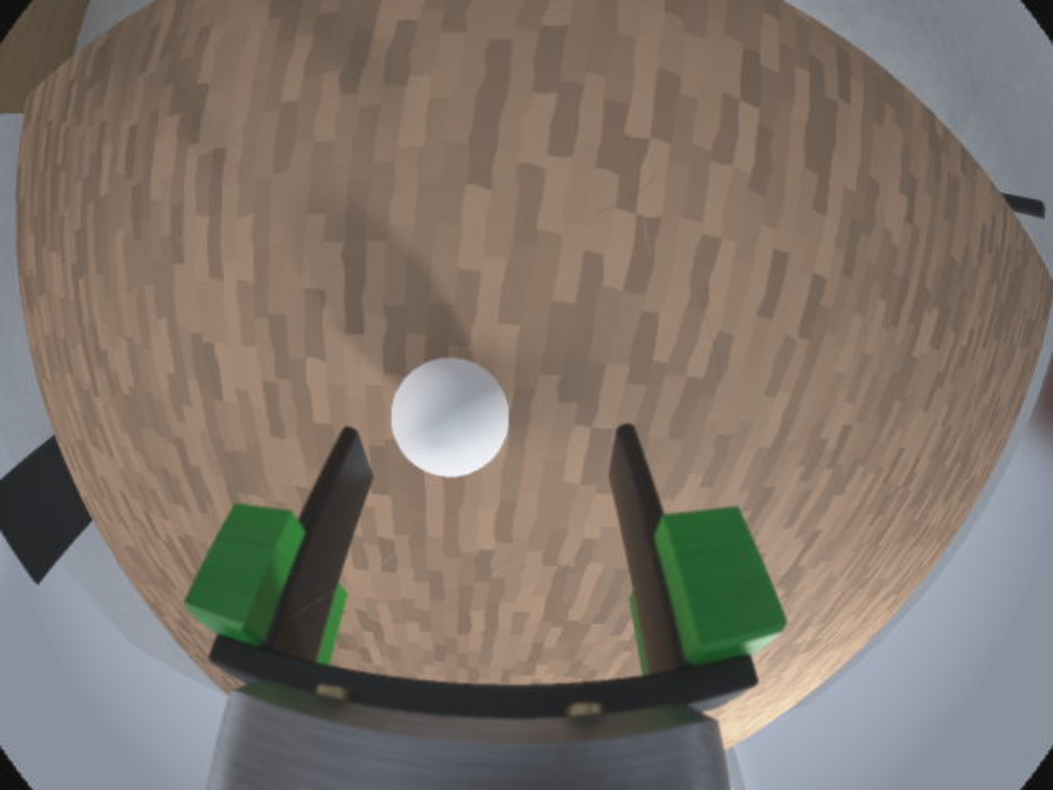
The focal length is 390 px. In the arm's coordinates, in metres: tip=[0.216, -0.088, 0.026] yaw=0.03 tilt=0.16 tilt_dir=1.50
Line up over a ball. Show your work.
Ball: at (449, 417)
Where the gripper would land: (490, 414)
Gap right in the picture ≈ -0.011 m
Gap up in the picture ≈ 0.002 m
Picture right, in the arm's axes = (cos(yaw), sin(yaw)) = (cos(0.03), sin(0.03)) = (1.000, 0.030)
Picture up, in the arm's axes = (-sin(yaw), cos(yaw)) = (-0.030, 1.000)
Move = gap right × picture right + gap up × picture up = -0.011 × (1.000, 0.030) + 0.002 × (-0.030, 1.000) = (-0.011, 0.002) m
Goal = tip + move = (0.216, -0.088) + (-0.011, 0.002) = (0.205, -0.086) m
Distance to move = √((-0.011)² + 0.002²) = 0.011 m
Already lined up (within 0.02 m)? 0.011 < 0.02, so yes
